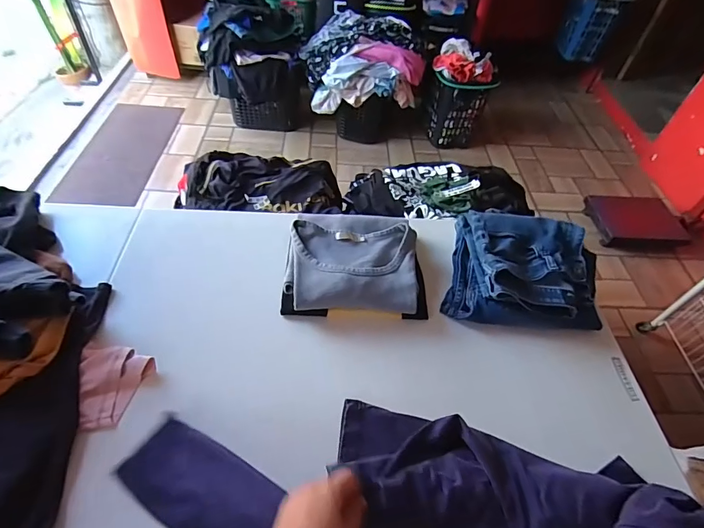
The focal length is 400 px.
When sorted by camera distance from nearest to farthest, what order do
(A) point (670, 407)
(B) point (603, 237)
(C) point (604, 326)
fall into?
(C) point (604, 326)
(A) point (670, 407)
(B) point (603, 237)

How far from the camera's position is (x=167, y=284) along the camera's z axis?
73.7 centimetres

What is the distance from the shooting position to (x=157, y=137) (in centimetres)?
238.8

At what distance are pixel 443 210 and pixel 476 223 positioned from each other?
34.3 cm

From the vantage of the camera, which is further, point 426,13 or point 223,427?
point 426,13

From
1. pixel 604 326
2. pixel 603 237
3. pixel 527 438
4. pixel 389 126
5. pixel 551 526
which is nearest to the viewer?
pixel 551 526

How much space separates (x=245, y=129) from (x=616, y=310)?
211.3cm

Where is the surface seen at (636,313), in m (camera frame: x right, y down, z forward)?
(1.163, 0.203, 1.645)

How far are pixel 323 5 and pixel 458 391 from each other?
8.070 ft

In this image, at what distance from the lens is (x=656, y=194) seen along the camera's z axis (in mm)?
2244

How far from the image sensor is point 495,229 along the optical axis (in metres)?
0.785

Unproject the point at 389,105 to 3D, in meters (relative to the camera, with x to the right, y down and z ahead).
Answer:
(0.214, -0.893, 2.271)

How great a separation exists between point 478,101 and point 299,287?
1863mm

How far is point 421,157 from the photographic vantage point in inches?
94.29

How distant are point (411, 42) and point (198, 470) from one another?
209.7 cm

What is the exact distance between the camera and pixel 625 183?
2.320 m

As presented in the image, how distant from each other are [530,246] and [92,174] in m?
2.176

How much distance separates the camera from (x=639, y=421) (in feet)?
2.028

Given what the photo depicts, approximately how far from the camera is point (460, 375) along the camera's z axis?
2.240 ft

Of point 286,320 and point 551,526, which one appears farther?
point 286,320

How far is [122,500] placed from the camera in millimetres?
500

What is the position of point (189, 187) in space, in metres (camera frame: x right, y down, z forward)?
(-0.500, -0.236, 1.237)

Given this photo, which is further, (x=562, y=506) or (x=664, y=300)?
(x=664, y=300)
